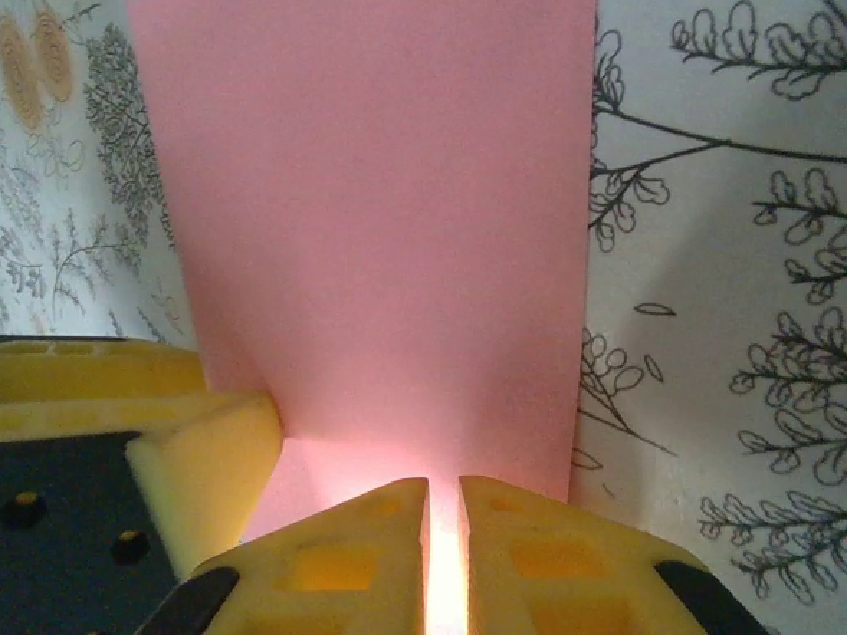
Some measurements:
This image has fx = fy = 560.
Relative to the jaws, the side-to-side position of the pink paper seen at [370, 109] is 0.5 inches left.
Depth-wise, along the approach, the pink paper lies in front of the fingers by 1.0 inches.
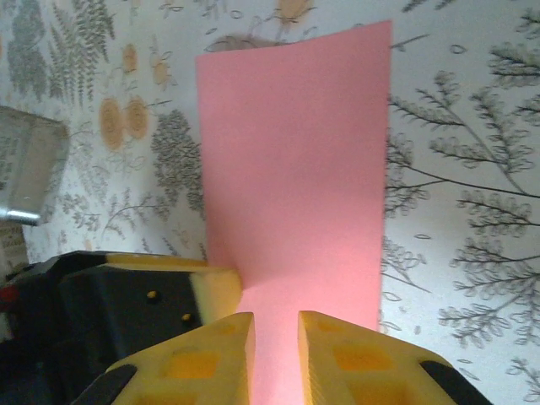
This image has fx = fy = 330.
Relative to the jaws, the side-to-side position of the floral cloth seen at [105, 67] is 4.9 inches left.
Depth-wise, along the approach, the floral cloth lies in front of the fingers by 7.8 inches.
